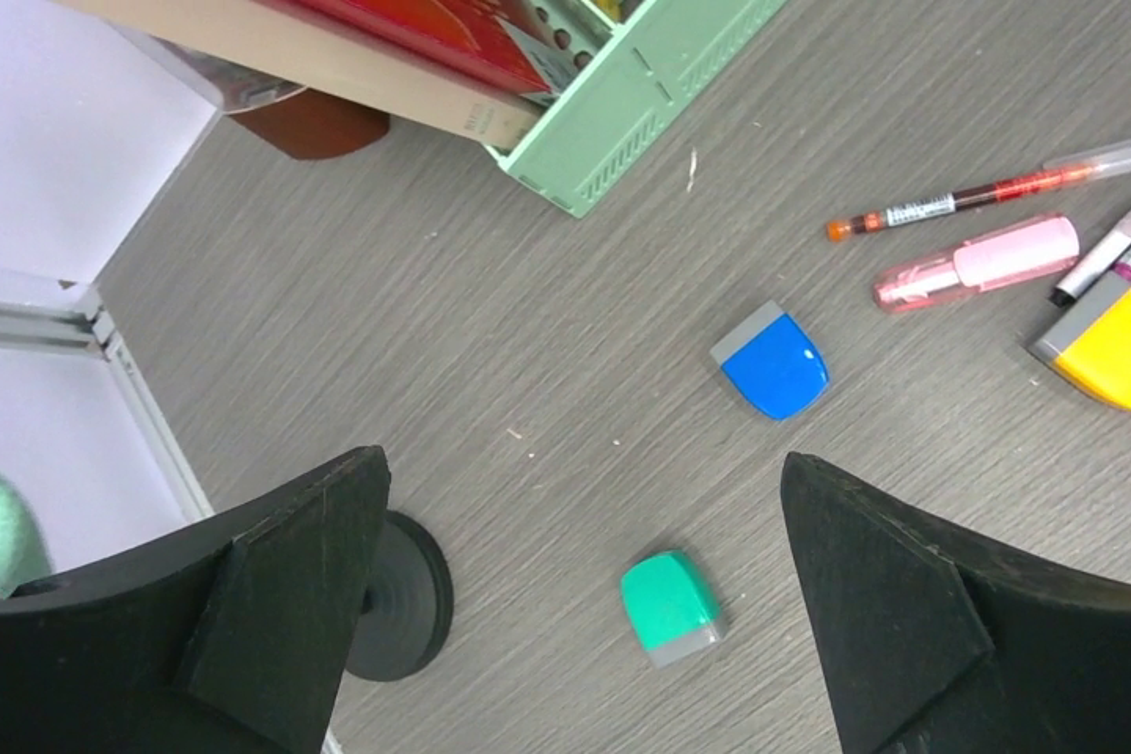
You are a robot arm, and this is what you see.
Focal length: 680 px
Would pushing the black disc away from the blue eraser at [767, 354] send it rightward in this image?
=> No
A hand sweeping in sideways from the right side of the frame would come level with which one first, the green eraser at [674, 613] or the black disc?
=> The green eraser
